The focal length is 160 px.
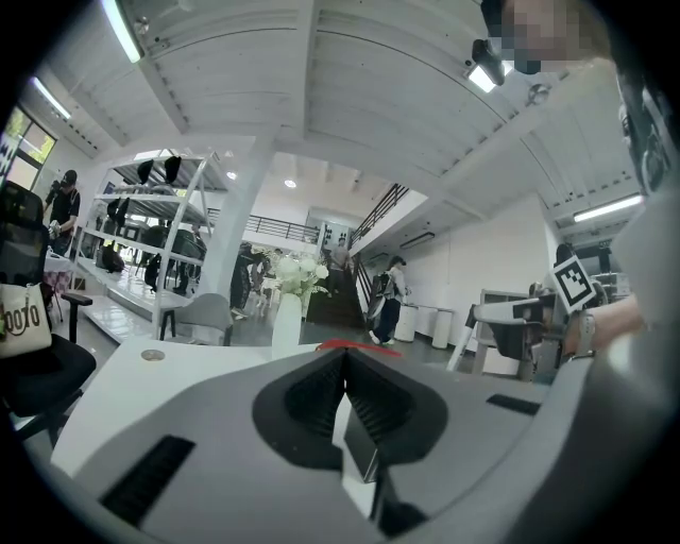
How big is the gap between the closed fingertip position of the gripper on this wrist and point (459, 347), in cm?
20.9

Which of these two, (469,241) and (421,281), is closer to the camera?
(469,241)

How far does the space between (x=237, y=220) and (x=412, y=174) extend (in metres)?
2.199

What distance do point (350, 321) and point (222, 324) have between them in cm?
310.0

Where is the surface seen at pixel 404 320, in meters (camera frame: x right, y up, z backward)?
(1.212, -0.949, -2.915)

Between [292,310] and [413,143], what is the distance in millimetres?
2230

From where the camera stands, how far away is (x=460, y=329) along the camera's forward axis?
2502 mm

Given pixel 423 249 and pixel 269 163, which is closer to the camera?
pixel 269 163

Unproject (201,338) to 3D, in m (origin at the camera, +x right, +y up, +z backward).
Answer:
(-1.249, -0.599, -1.100)

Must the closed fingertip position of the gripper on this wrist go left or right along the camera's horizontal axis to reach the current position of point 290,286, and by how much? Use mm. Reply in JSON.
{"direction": "left", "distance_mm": 143}

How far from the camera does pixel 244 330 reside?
1.915 m

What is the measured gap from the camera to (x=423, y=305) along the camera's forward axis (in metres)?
3.606

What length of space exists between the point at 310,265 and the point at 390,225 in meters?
3.209

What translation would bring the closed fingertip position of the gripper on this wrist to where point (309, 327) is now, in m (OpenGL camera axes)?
(-0.582, -0.968, -2.669)

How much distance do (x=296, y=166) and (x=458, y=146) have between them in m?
6.320

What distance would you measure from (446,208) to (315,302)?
3272mm

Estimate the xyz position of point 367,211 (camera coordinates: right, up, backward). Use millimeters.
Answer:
(1190, 2774, -7167)

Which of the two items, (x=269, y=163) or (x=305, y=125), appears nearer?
(x=305, y=125)

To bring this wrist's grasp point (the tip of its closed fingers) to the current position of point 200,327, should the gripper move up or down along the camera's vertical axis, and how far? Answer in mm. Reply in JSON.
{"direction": "down", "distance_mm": 454}

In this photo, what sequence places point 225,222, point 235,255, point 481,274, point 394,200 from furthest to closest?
point 394,200
point 481,274
point 235,255
point 225,222

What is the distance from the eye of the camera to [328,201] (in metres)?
6.866

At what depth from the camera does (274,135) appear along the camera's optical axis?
1496 mm

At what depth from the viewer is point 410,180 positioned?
1.893m

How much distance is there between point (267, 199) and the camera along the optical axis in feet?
20.904

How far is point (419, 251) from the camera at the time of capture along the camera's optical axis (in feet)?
13.488

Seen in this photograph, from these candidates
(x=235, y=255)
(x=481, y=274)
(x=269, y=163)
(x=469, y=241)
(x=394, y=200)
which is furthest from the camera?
(x=394, y=200)

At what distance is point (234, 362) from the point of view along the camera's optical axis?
1.095 ft
